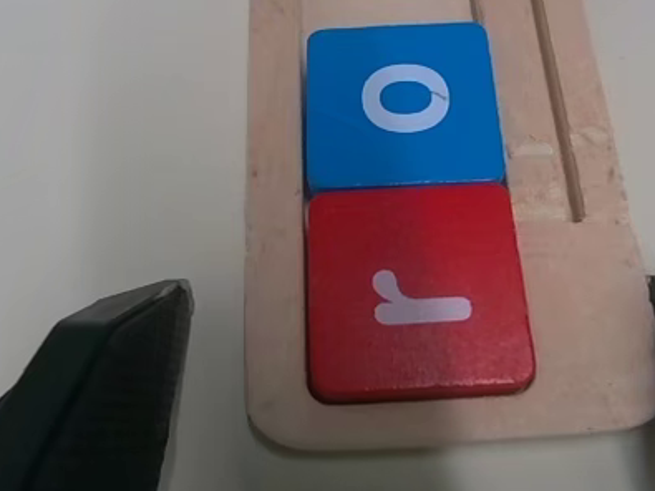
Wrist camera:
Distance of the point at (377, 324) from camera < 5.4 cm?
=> No
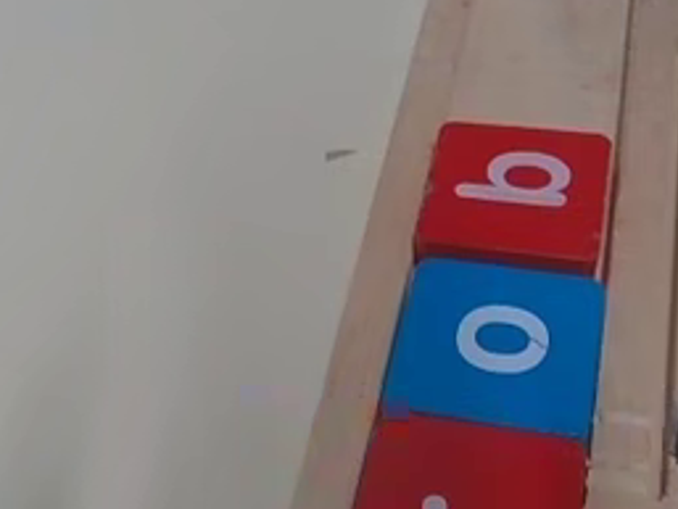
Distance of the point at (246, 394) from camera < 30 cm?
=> Yes
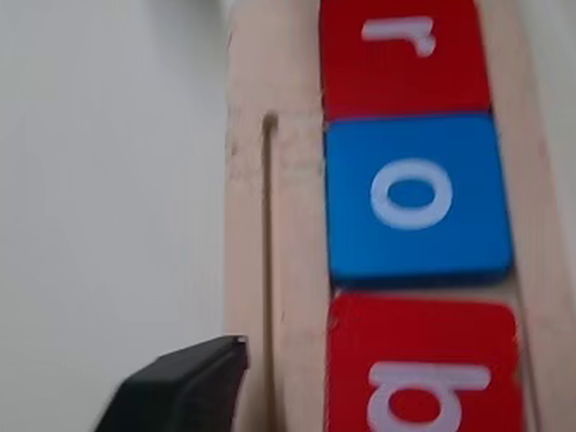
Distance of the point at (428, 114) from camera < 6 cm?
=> No
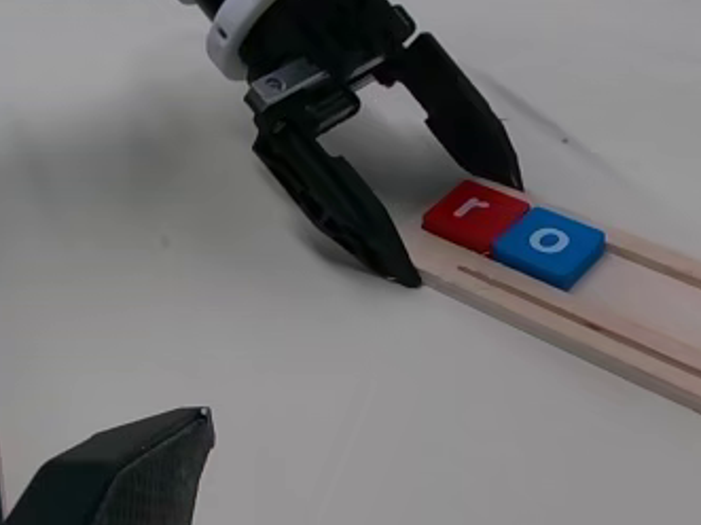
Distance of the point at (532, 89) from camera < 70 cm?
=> Yes
